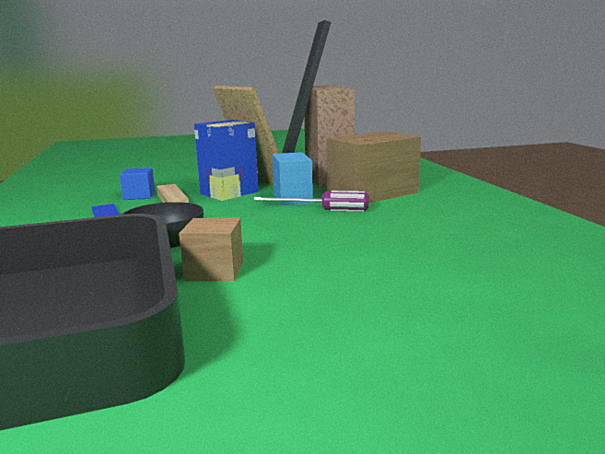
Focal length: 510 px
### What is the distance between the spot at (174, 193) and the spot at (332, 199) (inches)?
Around 7.8 in

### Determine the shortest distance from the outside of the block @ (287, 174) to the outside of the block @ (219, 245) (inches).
Around 7.1 in

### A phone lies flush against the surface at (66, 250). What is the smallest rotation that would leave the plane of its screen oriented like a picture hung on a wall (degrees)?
Around 0°

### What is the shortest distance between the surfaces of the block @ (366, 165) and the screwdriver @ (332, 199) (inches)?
Around 0.5 in

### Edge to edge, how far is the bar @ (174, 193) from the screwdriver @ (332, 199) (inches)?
Around 3.1 in

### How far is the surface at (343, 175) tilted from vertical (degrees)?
Around 0°

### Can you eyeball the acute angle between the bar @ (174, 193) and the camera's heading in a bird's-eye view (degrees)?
Around 23°

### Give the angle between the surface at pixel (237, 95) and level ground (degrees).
Around 68°

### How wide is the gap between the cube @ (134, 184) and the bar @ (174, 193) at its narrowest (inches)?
Around 0.2 in

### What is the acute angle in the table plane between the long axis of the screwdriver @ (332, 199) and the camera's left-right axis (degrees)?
Around 10°

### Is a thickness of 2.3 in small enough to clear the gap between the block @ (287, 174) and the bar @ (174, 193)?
Yes

